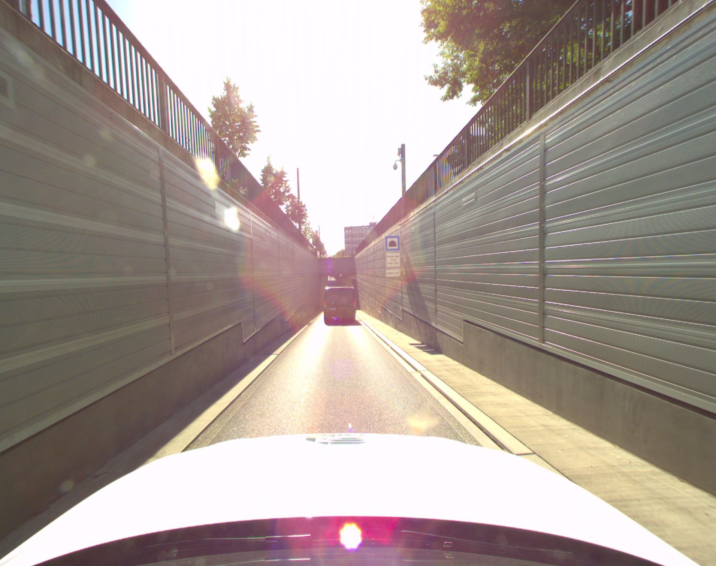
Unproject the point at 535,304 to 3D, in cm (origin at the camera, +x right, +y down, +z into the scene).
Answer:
(236, 29, 507)

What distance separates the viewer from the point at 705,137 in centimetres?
285

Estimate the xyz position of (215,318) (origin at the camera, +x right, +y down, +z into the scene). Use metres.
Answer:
(-2.58, 0.64, 6.35)

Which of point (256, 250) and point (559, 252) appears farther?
point (256, 250)

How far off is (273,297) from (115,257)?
9.12 meters

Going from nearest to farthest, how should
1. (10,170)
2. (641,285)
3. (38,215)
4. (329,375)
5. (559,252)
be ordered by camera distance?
(10,170) < (38,215) < (641,285) < (559,252) < (329,375)

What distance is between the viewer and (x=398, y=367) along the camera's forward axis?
7.90m

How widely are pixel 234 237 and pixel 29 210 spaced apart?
5411 millimetres

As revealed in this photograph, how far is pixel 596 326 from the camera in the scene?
3941 millimetres

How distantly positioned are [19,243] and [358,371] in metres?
6.25

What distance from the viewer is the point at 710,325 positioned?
2.80 metres

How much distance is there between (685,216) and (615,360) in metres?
1.41

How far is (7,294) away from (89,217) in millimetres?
1113

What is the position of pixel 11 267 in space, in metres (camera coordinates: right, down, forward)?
(-2.34, -0.11, 2.27)

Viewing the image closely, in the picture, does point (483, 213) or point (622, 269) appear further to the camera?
point (483, 213)

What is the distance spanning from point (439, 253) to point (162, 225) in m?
6.72

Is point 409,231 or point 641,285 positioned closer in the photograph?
point 641,285

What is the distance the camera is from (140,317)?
385 cm

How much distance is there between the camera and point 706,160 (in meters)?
2.82

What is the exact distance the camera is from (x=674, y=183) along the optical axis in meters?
3.07

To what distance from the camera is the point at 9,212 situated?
2288mm

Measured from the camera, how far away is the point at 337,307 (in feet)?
72.3

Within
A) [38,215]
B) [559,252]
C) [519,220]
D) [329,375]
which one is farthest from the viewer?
[329,375]
